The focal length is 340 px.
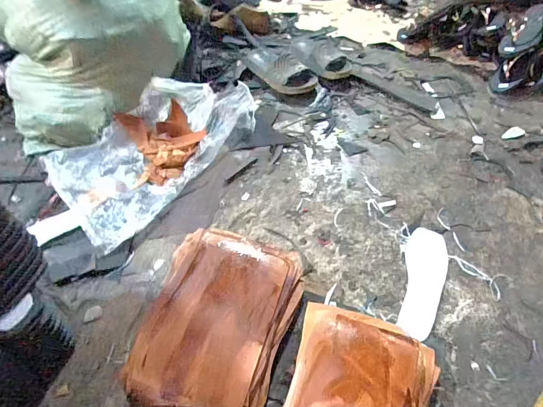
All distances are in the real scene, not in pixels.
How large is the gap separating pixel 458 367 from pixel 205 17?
4.054ft

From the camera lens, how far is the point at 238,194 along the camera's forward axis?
2.618 ft

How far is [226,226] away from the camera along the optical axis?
747 millimetres

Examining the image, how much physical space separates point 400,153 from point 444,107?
0.26 m

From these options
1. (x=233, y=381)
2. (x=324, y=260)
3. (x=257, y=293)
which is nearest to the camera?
(x=233, y=381)

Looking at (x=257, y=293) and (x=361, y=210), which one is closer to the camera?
(x=257, y=293)

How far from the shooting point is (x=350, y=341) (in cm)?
53.5

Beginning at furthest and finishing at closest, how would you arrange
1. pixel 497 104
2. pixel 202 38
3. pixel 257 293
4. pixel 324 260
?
pixel 202 38 → pixel 497 104 → pixel 324 260 → pixel 257 293

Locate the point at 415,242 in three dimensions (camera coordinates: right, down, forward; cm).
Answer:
(30.5, 8.2, 70.5)

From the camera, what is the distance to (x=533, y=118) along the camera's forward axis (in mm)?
948

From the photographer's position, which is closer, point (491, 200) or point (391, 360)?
point (391, 360)

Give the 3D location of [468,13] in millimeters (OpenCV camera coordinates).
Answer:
(645, -623, 1086)

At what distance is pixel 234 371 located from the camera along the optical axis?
504mm

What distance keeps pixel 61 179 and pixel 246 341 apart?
0.56 meters

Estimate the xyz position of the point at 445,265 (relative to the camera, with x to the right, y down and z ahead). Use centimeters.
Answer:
(35.0, 12.4, 67.1)

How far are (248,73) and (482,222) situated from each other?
2.520 ft

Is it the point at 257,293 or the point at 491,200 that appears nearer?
the point at 257,293

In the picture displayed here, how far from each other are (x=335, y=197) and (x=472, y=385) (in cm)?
43.4

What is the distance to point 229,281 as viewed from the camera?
0.59 metres

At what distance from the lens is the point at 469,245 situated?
699 millimetres

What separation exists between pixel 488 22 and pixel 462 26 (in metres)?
0.08

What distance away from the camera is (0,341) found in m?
0.54

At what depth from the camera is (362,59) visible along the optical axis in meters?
1.14
